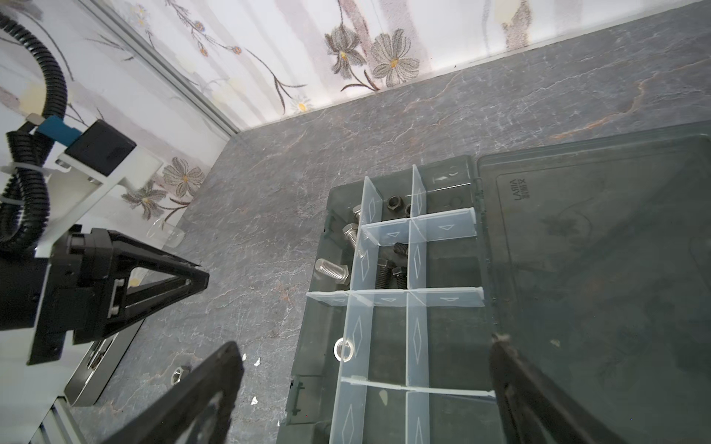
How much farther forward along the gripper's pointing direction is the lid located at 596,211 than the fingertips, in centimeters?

15.6 cm.

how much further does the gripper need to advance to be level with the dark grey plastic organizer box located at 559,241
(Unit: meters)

0.147 m.

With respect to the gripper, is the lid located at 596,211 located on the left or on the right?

Right.

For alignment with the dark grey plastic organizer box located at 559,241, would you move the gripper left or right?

Right.

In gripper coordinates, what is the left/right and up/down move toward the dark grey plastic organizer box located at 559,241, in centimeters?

Right by 19.2 cm and down by 4.2 cm.

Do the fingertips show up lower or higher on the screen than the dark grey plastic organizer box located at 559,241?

Lower.

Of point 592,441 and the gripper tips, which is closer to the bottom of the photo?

Point 592,441.

